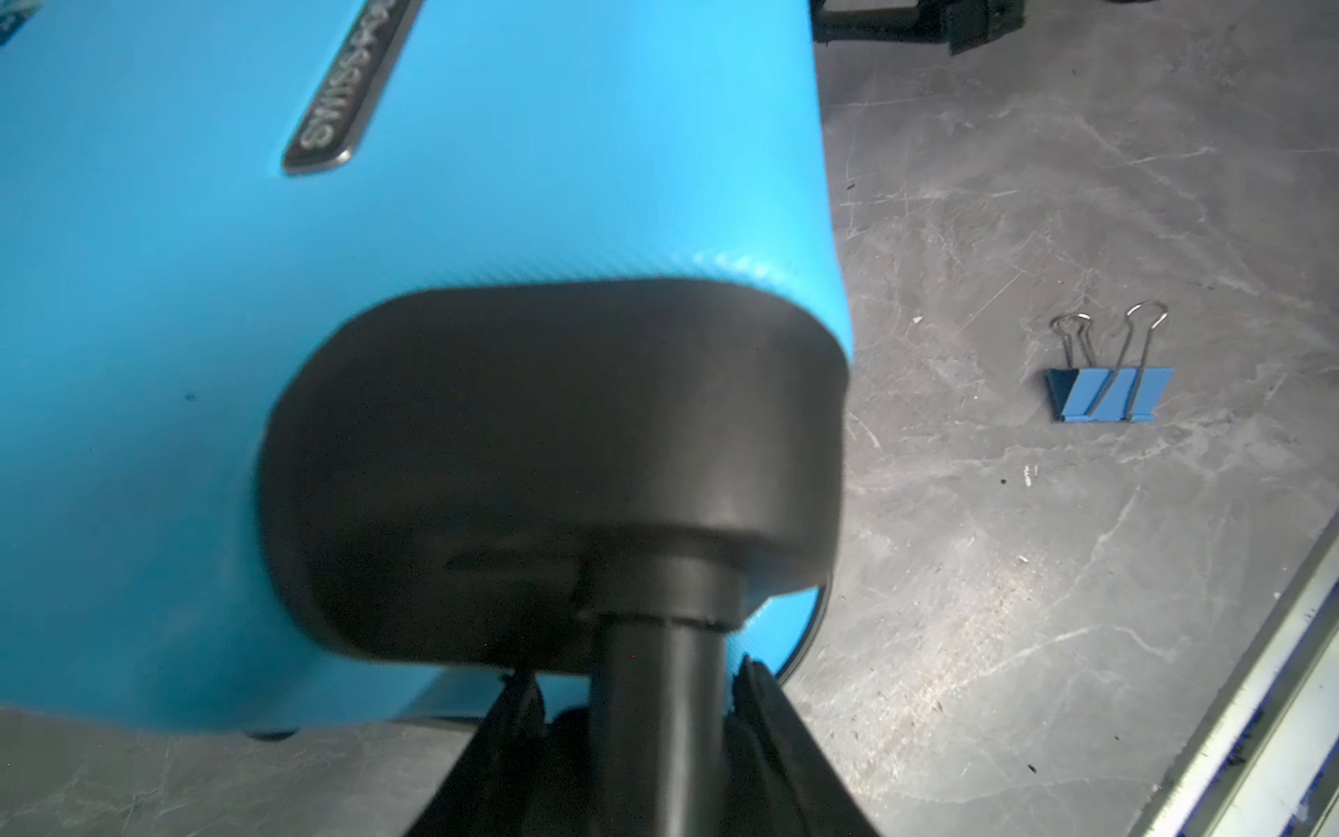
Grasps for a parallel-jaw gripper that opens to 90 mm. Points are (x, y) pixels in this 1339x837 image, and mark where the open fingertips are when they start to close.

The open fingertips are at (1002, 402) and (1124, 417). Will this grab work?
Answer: No

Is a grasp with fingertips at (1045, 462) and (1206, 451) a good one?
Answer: No

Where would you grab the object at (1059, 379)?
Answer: [[1031, 391], [1178, 393]]

